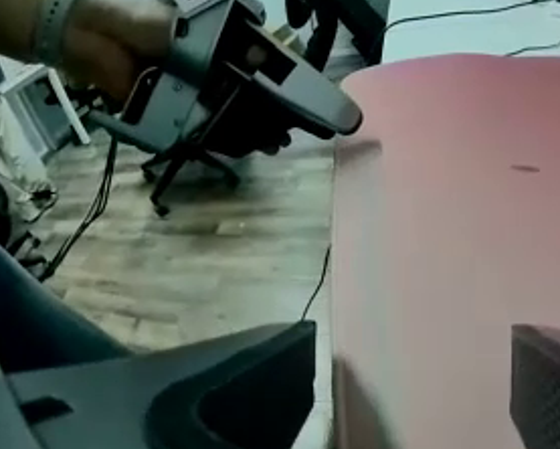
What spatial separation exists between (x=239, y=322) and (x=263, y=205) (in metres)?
0.53

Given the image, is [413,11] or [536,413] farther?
[413,11]

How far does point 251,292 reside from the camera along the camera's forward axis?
3.648ft

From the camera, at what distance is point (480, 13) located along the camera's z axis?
0.45m

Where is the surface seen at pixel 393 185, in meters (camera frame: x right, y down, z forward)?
(0.055, -0.019, 0.145)

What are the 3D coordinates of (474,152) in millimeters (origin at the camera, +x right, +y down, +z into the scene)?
(105, -39, 141)

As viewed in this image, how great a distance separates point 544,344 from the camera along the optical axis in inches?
2.22

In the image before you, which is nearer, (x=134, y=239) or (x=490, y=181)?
(x=490, y=181)

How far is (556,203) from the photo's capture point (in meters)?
0.11

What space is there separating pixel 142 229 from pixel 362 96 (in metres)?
1.46

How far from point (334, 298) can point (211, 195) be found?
1.47 meters

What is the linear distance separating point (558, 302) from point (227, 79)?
231mm

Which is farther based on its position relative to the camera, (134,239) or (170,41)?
(134,239)

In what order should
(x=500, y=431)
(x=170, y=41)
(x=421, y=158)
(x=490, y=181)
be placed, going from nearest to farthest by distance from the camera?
(x=500, y=431), (x=490, y=181), (x=421, y=158), (x=170, y=41)

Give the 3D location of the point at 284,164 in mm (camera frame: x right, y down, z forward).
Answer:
(13, -295, 1553)

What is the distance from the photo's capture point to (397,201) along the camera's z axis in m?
0.14

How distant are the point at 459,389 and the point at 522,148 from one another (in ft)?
0.44

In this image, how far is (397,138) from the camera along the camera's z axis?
210 mm

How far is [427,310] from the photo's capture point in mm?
112

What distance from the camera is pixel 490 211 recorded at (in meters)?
0.12

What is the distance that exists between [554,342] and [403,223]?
0.09m

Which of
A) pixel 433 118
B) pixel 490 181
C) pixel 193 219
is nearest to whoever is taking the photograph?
pixel 490 181

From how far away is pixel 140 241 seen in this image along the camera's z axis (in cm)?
147.5
